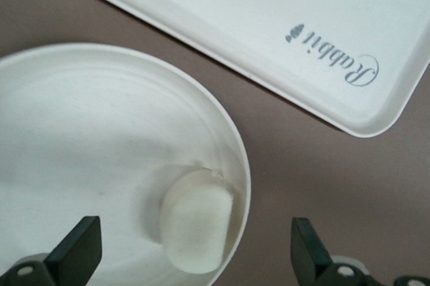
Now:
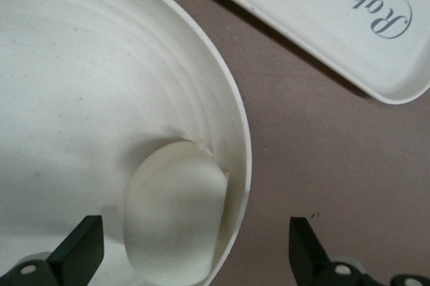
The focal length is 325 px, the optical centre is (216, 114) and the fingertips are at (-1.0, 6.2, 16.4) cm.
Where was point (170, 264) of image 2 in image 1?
[193, 257]
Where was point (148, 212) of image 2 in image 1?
[178, 219]
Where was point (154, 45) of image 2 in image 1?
[180, 103]
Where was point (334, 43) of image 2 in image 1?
[315, 93]
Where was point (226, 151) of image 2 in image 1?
[232, 175]
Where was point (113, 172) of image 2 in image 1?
[153, 191]
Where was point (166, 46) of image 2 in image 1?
[189, 104]
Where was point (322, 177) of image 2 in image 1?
[311, 193]
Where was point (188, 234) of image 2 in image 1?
[205, 236]
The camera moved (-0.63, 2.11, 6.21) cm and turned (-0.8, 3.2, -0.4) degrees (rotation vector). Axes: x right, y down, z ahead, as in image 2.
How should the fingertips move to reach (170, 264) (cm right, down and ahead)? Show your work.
In image 1: (193, 257)
Lens distortion: small
Corrected for the turn = (193, 257) rotated by (0.8, -3.2, 0.4) degrees = (174, 252)
Shift in y = 252 - 264 = -12 px
Pixels from centre = 252 - 114 = 138 px
Depth = (focal length × move down - pixels from centre × move ahead) / shift = (325 × 2.11 - 138 × 6.21) / (-12) = (685.75 - 856.98) / (-12) = -171.23 / (-12) = 14.3 cm
Right of the camera = (x - centre x) × depth / focal length = (170 - 216) × 14.3 / 325 = -2.0 cm
Down from the camera = (y - centre y) × depth / focal length = (264 - 114) × 14.3 / 325 = 6.6 cm
From the fingertips = (right, down, depth) - fingertips = (-2.0, 6.6, 14.3) - (-1.0, 6.2, 16.4) = (-1.0, 0.4, -2.1) cm
Would the fingertips close on that exact spot? yes
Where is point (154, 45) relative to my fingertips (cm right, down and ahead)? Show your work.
In image 1: (180, 103)
Lens distortion: small
Corrected for the turn = (180, 103) rotated by (0.8, -3.2, 0.4) degrees = (162, 98)
Shift in y = 98 - 45 = 53 px
Pixels from centre = 98 - 114 = -16 px
Depth = (focal length × move down - pixels from centre × move ahead) / shift = (325 × 2.11 - (-16) × 6.21) / 53 = (685.75 - (-99.36)) / 53 = 785.11 / 53 = 14.8 cm
Right of the camera = (x - centre x) × depth / focal length = (154 - 216) × 14.8 / 325 = -2.8 cm
Down from the camera = (y - centre y) × depth / focal length = (45 - 114) × 14.8 / 325 = -3.1 cm
From the fingertips = (right, down, depth) - fingertips = (-2.8, -3.1, 14.8) - (-1.0, 6.2, 16.4) = (-1.8, -9.3, -1.6) cm
Would the fingertips close on that exact spot? no
